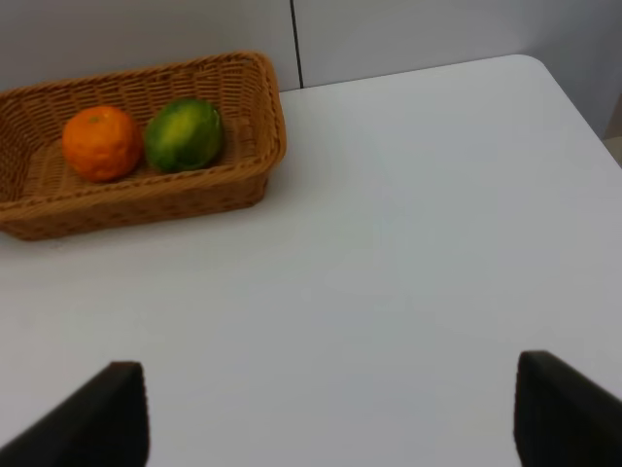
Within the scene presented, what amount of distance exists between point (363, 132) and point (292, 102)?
0.10m

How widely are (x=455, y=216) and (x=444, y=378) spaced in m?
0.16

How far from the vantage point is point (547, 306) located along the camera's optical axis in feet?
1.43

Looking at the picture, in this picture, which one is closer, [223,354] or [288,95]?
[223,354]

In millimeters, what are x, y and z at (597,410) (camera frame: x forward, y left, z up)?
(92, -45, -26)

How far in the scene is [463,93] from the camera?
628 mm

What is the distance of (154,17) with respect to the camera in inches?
22.93

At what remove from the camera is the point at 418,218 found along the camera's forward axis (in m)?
0.51

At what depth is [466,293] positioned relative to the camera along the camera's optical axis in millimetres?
452

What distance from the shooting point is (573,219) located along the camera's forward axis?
492 millimetres

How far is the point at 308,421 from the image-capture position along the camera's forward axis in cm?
39.5

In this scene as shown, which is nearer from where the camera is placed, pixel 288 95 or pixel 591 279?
pixel 591 279

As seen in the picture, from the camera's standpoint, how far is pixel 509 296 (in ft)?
1.47

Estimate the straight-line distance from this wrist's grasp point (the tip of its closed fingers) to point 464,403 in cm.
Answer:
30.1

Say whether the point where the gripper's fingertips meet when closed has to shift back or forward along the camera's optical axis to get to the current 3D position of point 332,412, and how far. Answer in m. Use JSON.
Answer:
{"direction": "forward", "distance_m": 0.278}

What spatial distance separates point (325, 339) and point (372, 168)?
0.20m

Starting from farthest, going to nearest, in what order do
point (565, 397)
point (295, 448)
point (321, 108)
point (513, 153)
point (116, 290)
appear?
point (321, 108) → point (513, 153) → point (116, 290) → point (295, 448) → point (565, 397)

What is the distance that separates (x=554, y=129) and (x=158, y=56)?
40.5 centimetres

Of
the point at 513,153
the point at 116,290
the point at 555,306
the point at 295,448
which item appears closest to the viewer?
the point at 295,448

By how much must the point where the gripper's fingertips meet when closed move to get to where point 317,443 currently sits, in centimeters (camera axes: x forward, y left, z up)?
(26.5, 0.0, -10.3)

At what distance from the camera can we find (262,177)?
0.50 metres

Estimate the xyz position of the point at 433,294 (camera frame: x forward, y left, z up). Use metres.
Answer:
(0.455, -0.097, -0.043)

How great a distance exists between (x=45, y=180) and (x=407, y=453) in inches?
16.88

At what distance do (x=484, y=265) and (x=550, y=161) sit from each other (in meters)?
0.14

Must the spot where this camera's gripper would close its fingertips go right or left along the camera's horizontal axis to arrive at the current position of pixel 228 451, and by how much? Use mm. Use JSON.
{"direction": "left", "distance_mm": 57}

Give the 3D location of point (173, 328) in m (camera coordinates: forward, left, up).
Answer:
(0.460, 0.106, -0.070)
